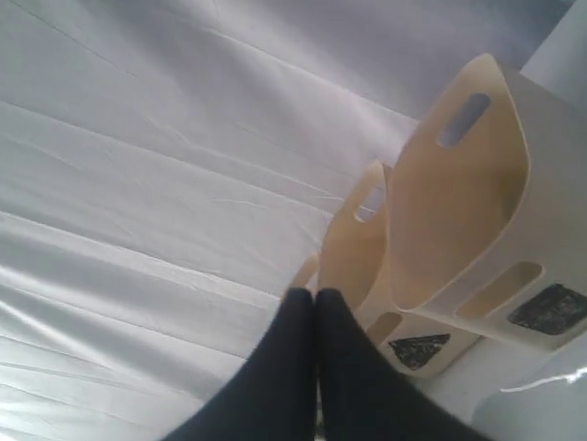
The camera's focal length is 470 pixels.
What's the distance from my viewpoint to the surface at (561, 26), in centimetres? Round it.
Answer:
About 64 cm.
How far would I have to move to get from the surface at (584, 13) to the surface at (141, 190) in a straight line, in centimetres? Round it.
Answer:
About 77 cm.
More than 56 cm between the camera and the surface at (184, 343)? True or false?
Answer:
True.
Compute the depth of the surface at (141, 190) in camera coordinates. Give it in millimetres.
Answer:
About 923 mm.
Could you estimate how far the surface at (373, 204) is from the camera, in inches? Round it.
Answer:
About 28 in.
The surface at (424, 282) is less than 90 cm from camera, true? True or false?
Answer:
True.
